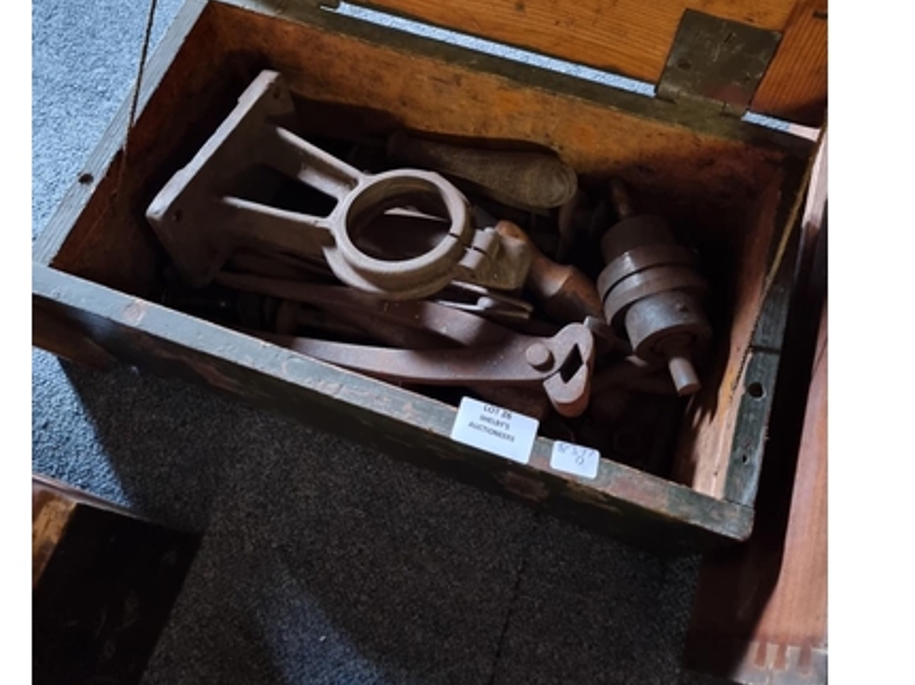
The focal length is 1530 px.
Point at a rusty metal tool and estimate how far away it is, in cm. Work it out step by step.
Location: (334, 238)
Endpoints: (177, 174), (525, 259)
Size in pixels = √((525 − 177)² + (259 − 174)²) = 358 px
True size ≈ 22.3 cm
Distance = focal length × true size / size in pixels = 1530 × 22.3 / 358 = 95.3 cm
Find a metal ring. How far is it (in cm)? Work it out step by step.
Location: (400, 270)
Endpoints: (327, 257), (470, 211)
Size in pixels = √((470 − 327)² + (257 − 211)²) = 150 px
True size ≈ 9.0 cm
Distance = focal length × true size / size in pixels = 1530 × 9.0 / 150 = 91.8 cm
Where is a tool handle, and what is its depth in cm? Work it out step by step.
Location: (493, 170)
Endpoints: (387, 143), (576, 189)
Size in pixels = √((576 − 387)² + (189 − 143)²) = 195 px
True size ≈ 12.8 cm
Distance = focal length × true size / size in pixels = 1530 × 12.8 / 195 = 100.4 cm
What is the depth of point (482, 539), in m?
1.030
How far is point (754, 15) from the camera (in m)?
0.871
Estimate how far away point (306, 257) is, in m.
0.973
